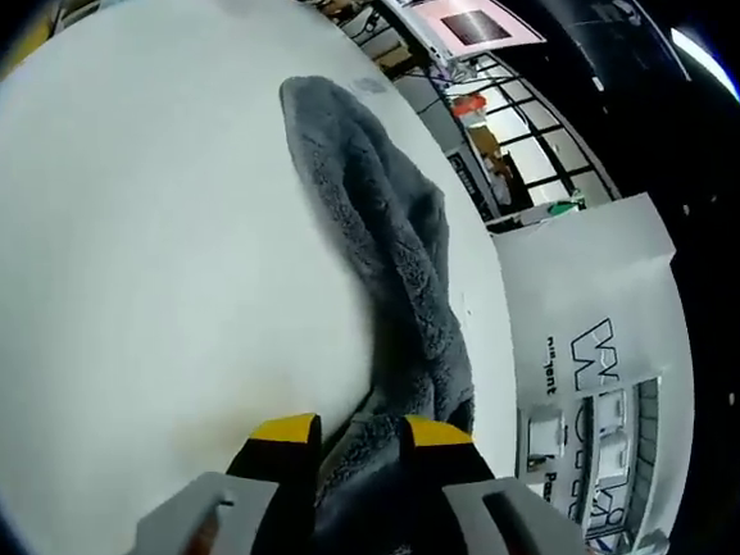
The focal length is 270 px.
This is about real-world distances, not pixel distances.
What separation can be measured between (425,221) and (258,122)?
0.620 feet

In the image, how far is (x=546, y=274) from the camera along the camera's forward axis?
210.7 cm

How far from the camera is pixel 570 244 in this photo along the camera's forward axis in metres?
2.031

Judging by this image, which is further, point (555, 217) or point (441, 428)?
point (555, 217)

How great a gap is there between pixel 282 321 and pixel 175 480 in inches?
3.87

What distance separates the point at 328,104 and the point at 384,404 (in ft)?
0.842

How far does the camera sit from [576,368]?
1705 millimetres

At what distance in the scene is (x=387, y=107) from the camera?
41.4cm

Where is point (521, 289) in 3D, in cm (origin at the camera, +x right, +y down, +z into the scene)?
(139.6, 9.5, 222.0)

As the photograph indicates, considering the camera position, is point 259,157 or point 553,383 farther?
point 553,383

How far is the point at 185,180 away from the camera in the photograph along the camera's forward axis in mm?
106

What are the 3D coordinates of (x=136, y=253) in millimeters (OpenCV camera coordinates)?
(-96, -11, 81)

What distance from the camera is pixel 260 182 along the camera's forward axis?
0.148m

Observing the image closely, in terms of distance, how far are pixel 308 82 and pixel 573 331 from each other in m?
2.524

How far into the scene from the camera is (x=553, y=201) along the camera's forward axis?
1.941m

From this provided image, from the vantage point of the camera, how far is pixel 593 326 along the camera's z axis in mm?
1734

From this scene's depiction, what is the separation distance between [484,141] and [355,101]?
108.10 inches

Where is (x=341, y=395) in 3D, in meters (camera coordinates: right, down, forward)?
(-0.017, 0.073, 0.155)

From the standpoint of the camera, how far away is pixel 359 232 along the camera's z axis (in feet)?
0.625

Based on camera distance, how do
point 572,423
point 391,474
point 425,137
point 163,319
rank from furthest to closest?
point 572,423
point 425,137
point 391,474
point 163,319

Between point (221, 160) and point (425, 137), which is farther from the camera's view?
point (425, 137)

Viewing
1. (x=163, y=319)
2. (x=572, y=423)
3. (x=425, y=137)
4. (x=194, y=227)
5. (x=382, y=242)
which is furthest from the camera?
(x=572, y=423)

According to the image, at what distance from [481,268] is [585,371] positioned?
2.005 metres
